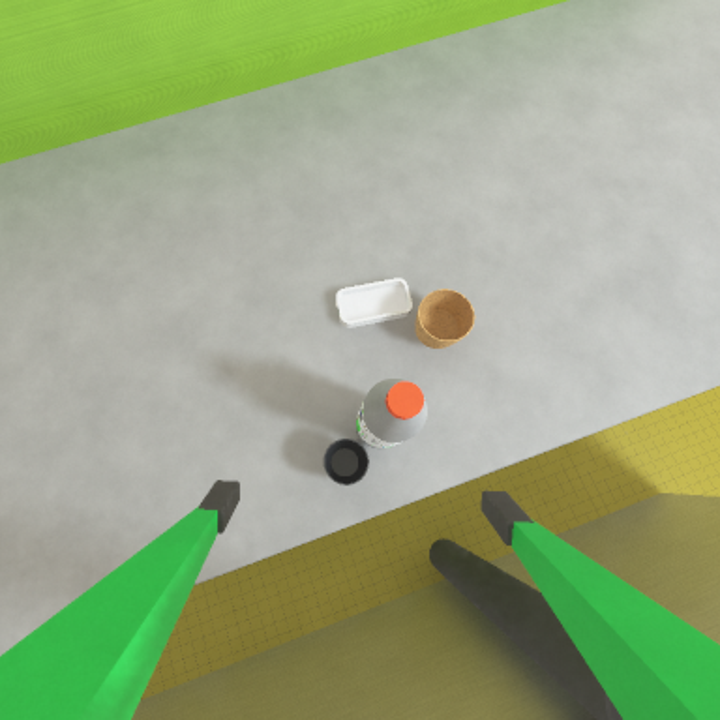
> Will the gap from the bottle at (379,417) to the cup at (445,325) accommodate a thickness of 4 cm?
Yep.
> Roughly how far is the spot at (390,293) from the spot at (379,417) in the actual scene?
24 cm.
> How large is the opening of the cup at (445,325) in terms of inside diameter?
7 cm.
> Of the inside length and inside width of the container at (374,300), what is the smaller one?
4 cm.
